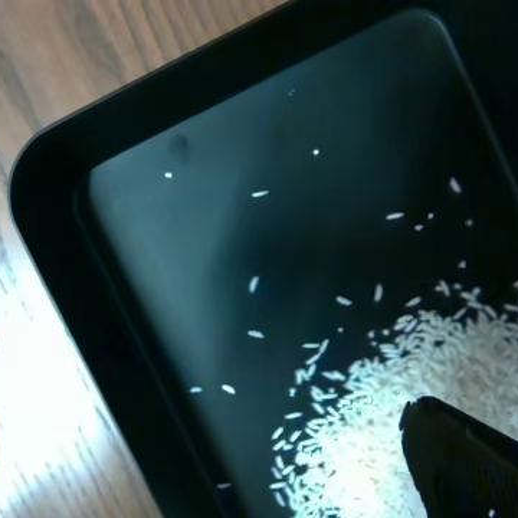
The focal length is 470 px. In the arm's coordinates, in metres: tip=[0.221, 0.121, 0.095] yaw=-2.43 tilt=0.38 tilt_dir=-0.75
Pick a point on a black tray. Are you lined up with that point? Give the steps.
Black tray: pixel (446, 95)
Going straight down, the gripper lands at: (201, 322)
Offset right in the picture ≈ 0.095 m
Offset up in the picture ≈ 0.092 m
Picture right, in the arm's axes = (cos(yaw), sin(yaw)) = (cos(-2.43), sin(-2.43)) = (-0.757, -0.653)
Picture up, in the arm's axes = (-sin(yaw), cos(yaw)) = (0.653, -0.757)
Move = offset right × picture right + offset up × picture up = 0.095 × (-0.757, -0.653) + 0.092 × (0.653, -0.757) = (-0.012, -0.132) m
New position = tip + move = (0.221, 0.121) + (-0.012, -0.132) = (0.209, -0.011) m
Distance to move = √((-0.012)² + (-0.132)²) = 0.133 m
Lined up (within 0.02 m)? 0.133 ≥ 0.02, so no
